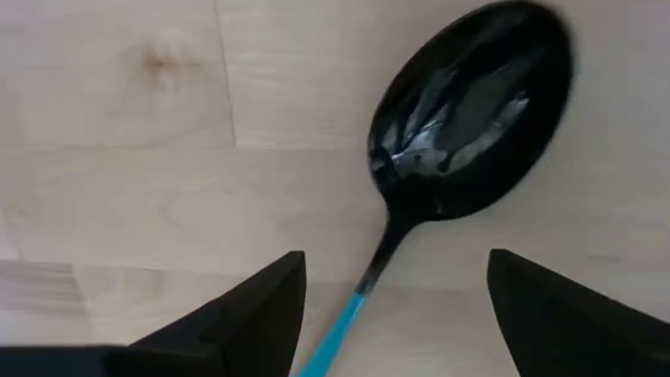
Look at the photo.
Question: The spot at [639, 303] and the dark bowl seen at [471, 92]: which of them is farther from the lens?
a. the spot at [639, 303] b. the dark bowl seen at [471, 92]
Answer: a.

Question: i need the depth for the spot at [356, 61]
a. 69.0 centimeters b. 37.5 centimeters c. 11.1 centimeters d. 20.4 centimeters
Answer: c.

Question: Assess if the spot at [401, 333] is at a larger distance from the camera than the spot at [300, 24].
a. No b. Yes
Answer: b.

